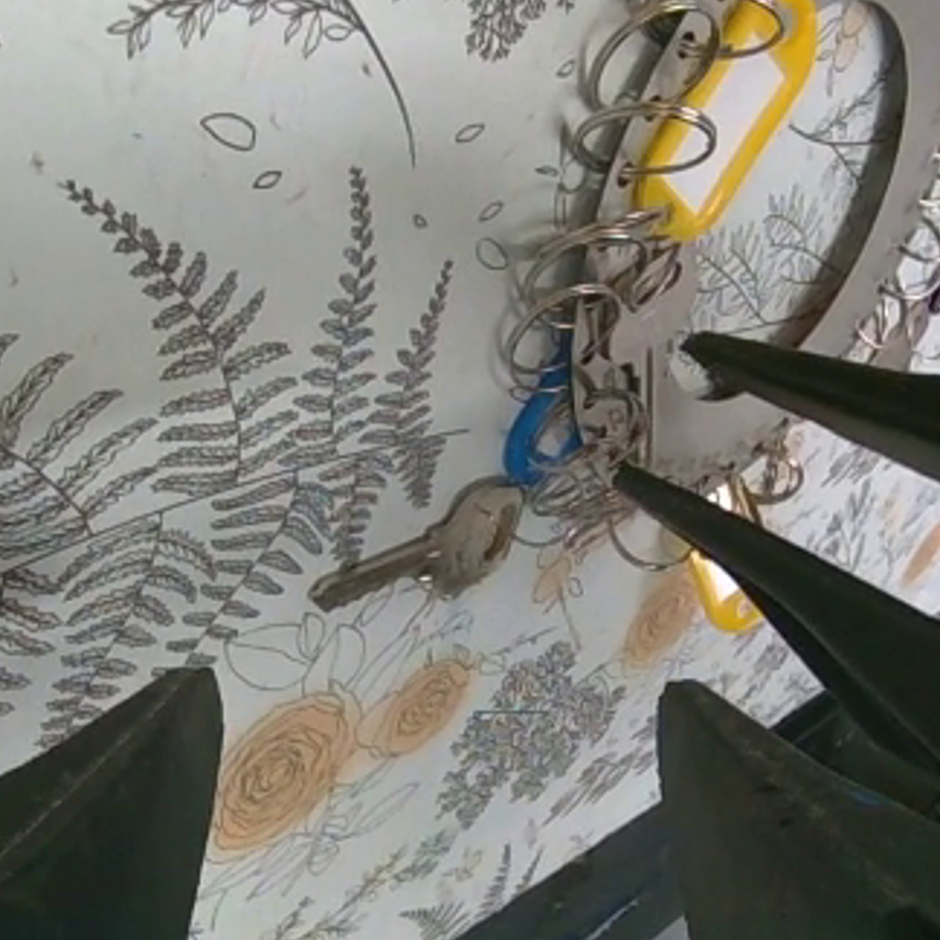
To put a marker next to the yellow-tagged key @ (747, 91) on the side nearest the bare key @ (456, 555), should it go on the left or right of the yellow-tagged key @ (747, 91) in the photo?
left
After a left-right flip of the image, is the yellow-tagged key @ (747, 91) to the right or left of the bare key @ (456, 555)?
left
